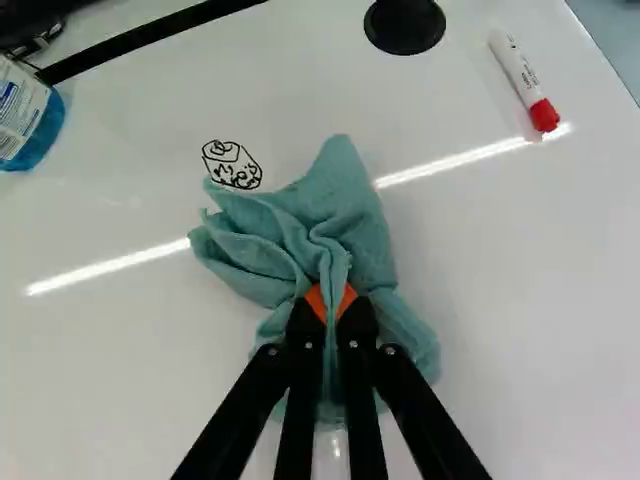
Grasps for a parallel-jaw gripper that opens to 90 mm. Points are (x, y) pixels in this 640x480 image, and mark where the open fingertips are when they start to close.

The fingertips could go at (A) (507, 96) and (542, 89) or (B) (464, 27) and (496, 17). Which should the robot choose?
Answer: A

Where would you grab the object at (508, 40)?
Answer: [[492, 85], [539, 70]]

